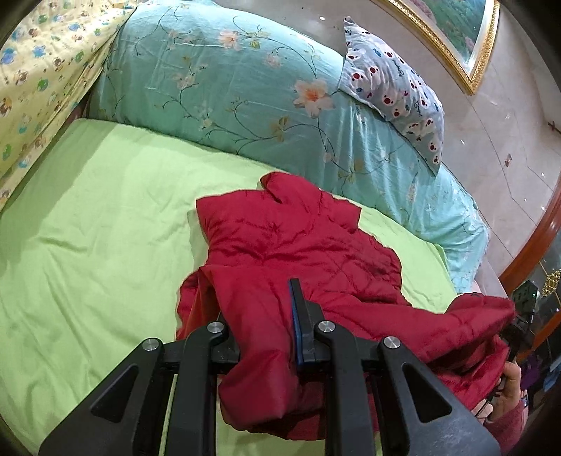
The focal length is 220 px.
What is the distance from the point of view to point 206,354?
0.207 feet

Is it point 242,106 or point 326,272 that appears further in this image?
point 242,106

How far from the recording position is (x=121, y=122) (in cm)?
41.9

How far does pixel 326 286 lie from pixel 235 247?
0.143m

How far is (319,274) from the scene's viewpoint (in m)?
0.309

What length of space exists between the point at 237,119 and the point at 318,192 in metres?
0.261

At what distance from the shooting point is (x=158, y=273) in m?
0.270

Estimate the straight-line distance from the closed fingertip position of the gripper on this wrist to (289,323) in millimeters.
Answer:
42

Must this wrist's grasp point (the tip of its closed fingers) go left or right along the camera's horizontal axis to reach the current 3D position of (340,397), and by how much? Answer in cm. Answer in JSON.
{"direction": "right", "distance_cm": 2.0}

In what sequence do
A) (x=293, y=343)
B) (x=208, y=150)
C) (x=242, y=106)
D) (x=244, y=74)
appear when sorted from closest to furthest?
(x=293, y=343) → (x=244, y=74) → (x=242, y=106) → (x=208, y=150)

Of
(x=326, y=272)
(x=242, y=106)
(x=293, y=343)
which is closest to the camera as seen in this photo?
(x=293, y=343)

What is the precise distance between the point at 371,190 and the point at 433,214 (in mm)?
416

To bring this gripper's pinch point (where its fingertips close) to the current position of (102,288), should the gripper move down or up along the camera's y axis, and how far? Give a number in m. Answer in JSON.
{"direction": "down", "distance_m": 0.041}

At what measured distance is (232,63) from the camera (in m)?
0.373

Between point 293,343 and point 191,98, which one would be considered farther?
point 191,98

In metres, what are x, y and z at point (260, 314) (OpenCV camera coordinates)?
(-0.004, 0.038, 0.090)

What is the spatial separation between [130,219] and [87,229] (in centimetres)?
7.8

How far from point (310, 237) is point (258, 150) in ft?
0.970

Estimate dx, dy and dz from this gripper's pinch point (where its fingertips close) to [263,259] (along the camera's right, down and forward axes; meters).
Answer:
(-0.010, 0.007, 0.171)

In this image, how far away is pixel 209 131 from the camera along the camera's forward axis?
0.475 metres

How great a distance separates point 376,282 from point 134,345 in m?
0.413

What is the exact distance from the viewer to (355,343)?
6.7 centimetres

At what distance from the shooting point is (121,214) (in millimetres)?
296

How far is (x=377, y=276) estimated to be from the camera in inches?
15.85

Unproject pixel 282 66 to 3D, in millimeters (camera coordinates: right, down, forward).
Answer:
(26, -371, 392)

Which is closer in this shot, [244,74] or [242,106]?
[244,74]

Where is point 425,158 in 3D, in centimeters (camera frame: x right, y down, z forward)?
(58.8, -27.0, 63.4)
